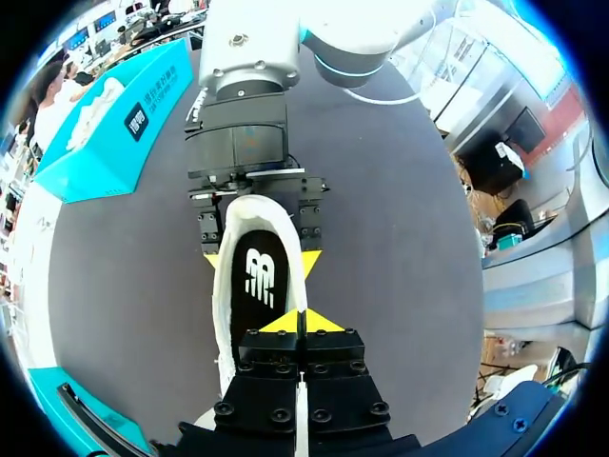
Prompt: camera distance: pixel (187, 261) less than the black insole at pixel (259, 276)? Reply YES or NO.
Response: NO

